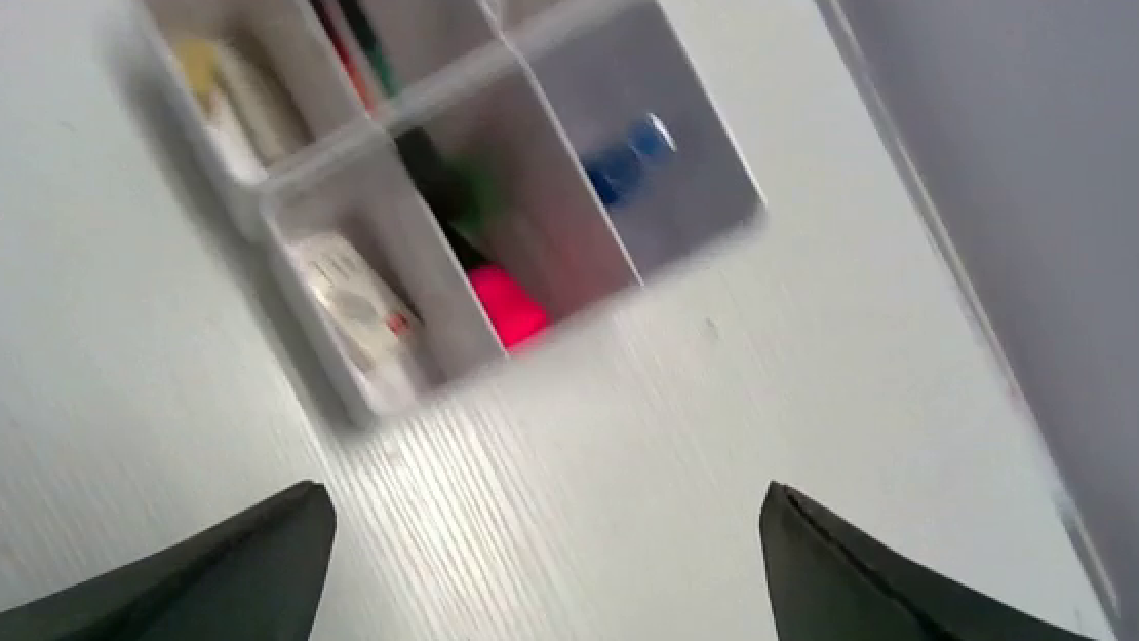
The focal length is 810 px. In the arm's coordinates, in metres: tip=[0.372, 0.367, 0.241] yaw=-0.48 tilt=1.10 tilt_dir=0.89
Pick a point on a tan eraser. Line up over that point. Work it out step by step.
Tan eraser: at (232, 81)
Spot straight below the gripper: (385, 531)
Gap right in the picture: about -0.076 m
Gap up in the picture: about 0.192 m
Picture right, in the arm's axes = (cos(yaw), sin(yaw)) = (cos(-0.48), sin(-0.48)) = (0.887, -0.462)
Picture up, in the arm's axes = (-sin(yaw), cos(yaw)) = (0.462, 0.887)
Move = gap right * picture right + gap up * picture up = -0.076 * (0.887, -0.462) + 0.192 * (0.462, 0.887) = (0.021, 0.205) m
Goal = tip + move = (0.372, 0.367) + (0.021, 0.205) = (0.393, 0.572) m
Length of the move = sqrt(0.021^2 + 0.205^2) = 0.206 m
Lined up before moving (within 0.02 m)? 0.206 >= 0.02, so no
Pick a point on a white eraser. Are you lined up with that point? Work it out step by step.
White eraser: at (358, 300)
Spot straight below the gripper: (385, 531)
Gap right in the picture: about -0.018 m
Gap up in the picture: about 0.102 m
Picture right, in the arm's axes = (cos(yaw), sin(yaw)) = (cos(-0.48), sin(-0.48)) = (0.887, -0.462)
Picture up, in the arm's axes = (-sin(yaw), cos(yaw)) = (0.462, 0.887)
Move = gap right * picture right + gap up * picture up = -0.018 * (0.887, -0.462) + 0.102 * (0.462, 0.887) = (0.031, 0.099) m
Goal = tip + move = (0.372, 0.367) + (0.031, 0.099) = (0.403, 0.466) m
Length of the move = sqrt(0.031^2 + 0.099^2) = 0.104 m
Lined up (within 0.02 m)? 0.104 >= 0.02, so no
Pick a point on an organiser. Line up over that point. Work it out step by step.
Organiser: at (713, 163)
Spot straight below the gripper: (385, 531)
Gap right in the picture: about 0.092 m
Gap up in the picture: about 0.129 m
Picture right, in the arm's axes = (cos(yaw), sin(yaw)) = (cos(-0.48), sin(-0.48)) = (0.887, -0.462)
Picture up, in the arm's axes = (-sin(yaw), cos(yaw)) = (0.462, 0.887)
Move = gap right * picture right + gap up * picture up = 0.092 * (0.887, -0.462) + 0.129 * (0.462, 0.887) = (0.141, 0.072) m
Goal = tip + move = (0.372, 0.367) + (0.141, 0.072) = (0.513, 0.439) m
Length of the move = sqrt(0.141^2 + 0.072^2) = 0.158 m
Lined up before moving (within 0.02 m)? 0.158 >= 0.02, so no
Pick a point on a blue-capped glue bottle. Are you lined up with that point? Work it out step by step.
Blue-capped glue bottle: at (631, 155)
Spot straight below the gripper: (385, 531)
Gap right in the picture: about 0.062 m
Gap up in the picture: about 0.128 m
Picture right, in the arm's axes = (cos(yaw), sin(yaw)) = (cos(-0.48), sin(-0.48)) = (0.887, -0.462)
Picture up, in the arm's axes = (-sin(yaw), cos(yaw)) = (0.462, 0.887)
Move = gap right * picture right + gap up * picture up = 0.062 * (0.887, -0.462) + 0.128 * (0.462, 0.887) = (0.114, 0.085) m
Goal = tip + move = (0.372, 0.367) + (0.114, 0.085) = (0.486, 0.452) m
Length of the move = sqrt(0.114^2 + 0.085^2) = 0.142 m
Lined up (within 0.02 m)? 0.142 >= 0.02, so no
